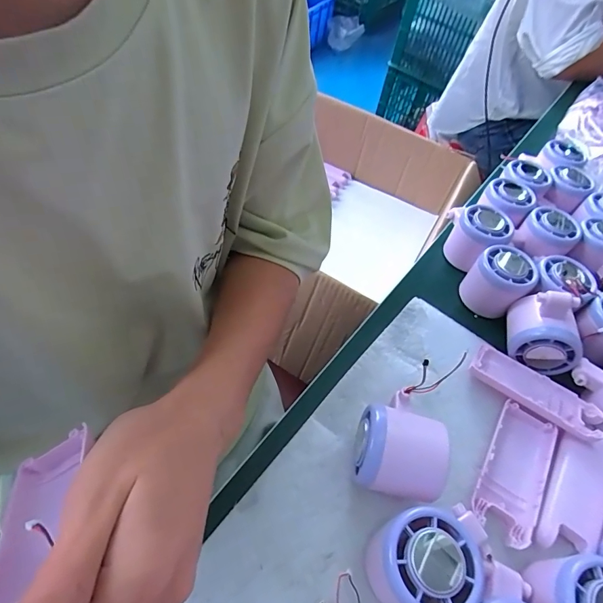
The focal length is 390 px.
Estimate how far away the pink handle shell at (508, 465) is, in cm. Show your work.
Endpoints: (541, 420), (506, 545)
Actual size ~ 9.9 cm
Size in the image = sqrt((541 - 506)**2 + (545 - 420)**2) = 130 px
Distance = focal length * actual size / size in the image = 390 * 9.9 / 130 = 29.7 cm
